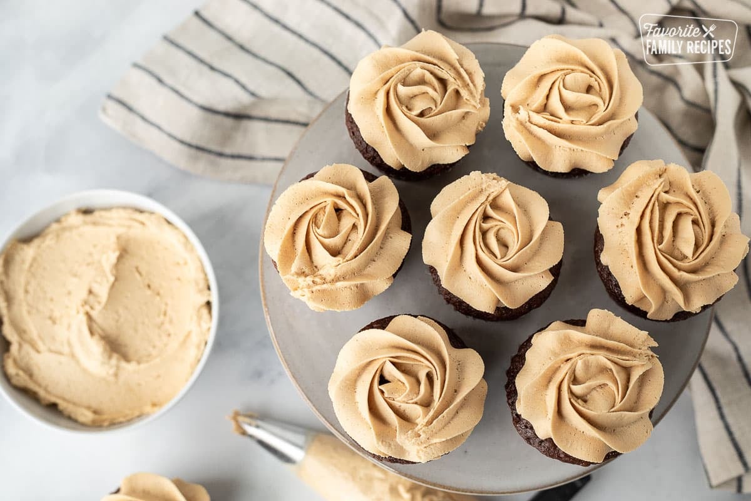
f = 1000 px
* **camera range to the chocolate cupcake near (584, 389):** 42 cm
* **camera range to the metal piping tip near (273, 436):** 52 cm
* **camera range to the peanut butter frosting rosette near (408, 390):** 42 cm
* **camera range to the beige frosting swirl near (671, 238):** 43 cm
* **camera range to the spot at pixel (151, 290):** 51 cm
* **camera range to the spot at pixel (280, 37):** 54 cm
